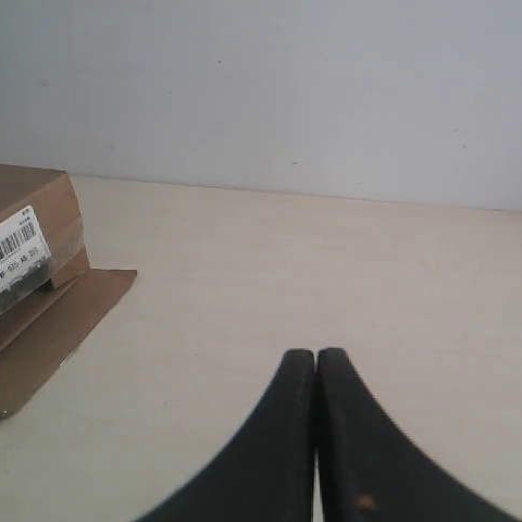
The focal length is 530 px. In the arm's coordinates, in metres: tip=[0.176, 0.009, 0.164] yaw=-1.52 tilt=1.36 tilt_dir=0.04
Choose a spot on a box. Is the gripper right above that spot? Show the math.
Box: pixel (34, 296)
Going straight down, the gripper lands: below the image
Error right in the image: about -0.227 m
Error up in the image: about 0.285 m
Image right, in the arm's axes = (cos(yaw), sin(yaw)) = (cos(-1.52), sin(-1.52)) = (0.051, -0.999)
Image up, in the arm's axes = (-sin(yaw), cos(yaw)) = (0.999, 0.051)
Move = error right * image right + error up * image up = -0.227 * (0.051, -0.999) + 0.285 * (0.999, 0.051) = (0.273, 0.241) m
Goal = tip + move = (0.176, 0.009) + (0.273, 0.241) = (0.449, 0.250) m
Distance to move = sqrt(0.273^2 + 0.241^2) = 0.364 m
Lined up (within 0.02 m)? 0.364 >= 0.02, so no
